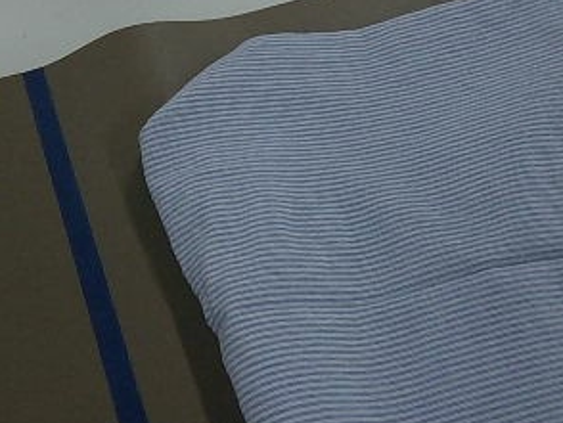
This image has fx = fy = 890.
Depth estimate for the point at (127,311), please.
Roughly 34.8 cm.
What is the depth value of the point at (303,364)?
Depth: 33.7 cm.
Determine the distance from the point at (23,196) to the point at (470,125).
19.7 cm
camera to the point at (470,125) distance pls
Around 39.9 cm.
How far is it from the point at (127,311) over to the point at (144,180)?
6.1 cm or so.
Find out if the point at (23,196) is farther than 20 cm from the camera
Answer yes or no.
Yes
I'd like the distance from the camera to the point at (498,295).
About 35.5 cm.
